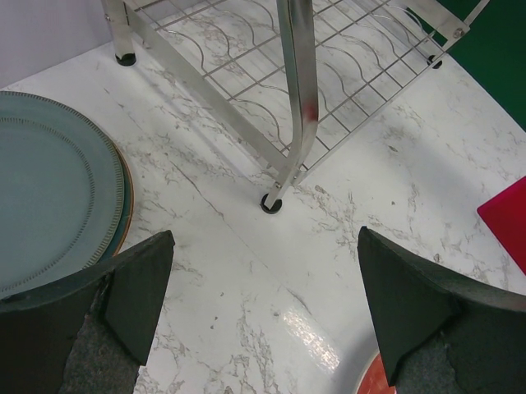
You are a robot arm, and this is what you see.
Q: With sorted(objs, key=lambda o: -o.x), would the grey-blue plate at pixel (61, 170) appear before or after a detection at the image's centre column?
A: after
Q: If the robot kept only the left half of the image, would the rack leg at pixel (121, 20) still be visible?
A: yes
